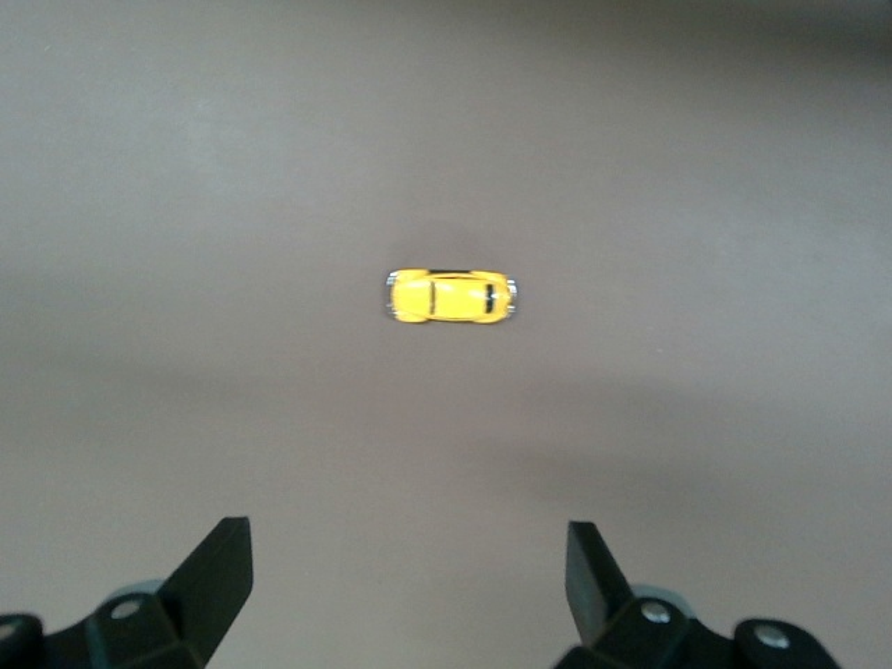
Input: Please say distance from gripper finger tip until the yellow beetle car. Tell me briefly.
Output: 31.7 centimetres away.
